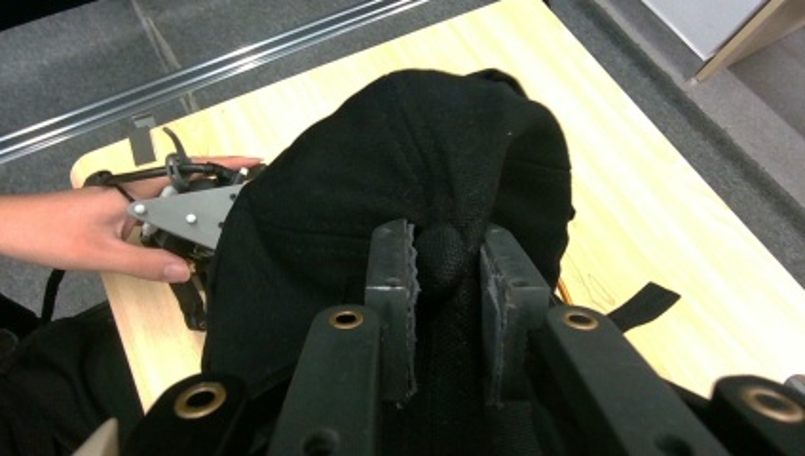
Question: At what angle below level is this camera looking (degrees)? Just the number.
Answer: 68

